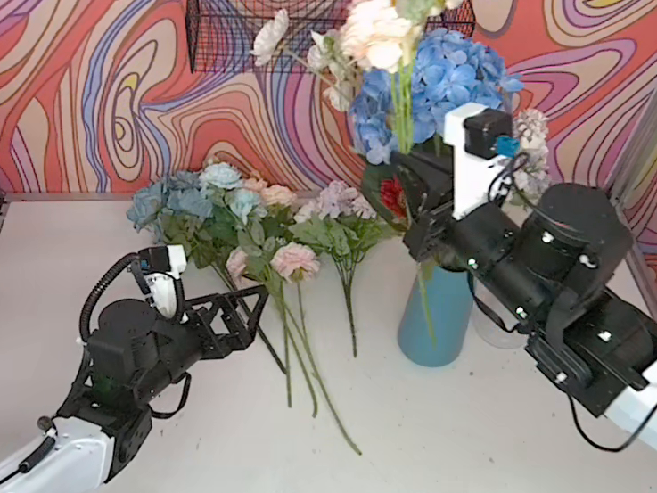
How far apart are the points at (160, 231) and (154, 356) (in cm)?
46.4
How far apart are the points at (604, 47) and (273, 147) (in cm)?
57.7
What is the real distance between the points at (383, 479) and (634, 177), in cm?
77.6
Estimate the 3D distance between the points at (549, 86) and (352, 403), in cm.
64.5
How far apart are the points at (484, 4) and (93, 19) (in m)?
0.609
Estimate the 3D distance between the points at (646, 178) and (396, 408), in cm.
68.4
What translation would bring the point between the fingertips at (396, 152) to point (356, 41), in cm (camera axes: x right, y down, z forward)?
-4.9, -8.3, -7.9
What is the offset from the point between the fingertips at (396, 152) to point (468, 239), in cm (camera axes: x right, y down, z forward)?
4.9, 8.8, -7.5
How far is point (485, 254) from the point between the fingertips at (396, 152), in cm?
14.6
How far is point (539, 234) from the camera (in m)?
0.486
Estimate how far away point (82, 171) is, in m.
1.237
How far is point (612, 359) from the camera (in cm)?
49.0
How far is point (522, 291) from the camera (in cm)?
53.9
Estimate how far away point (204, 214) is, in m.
1.114
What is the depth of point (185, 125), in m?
1.165
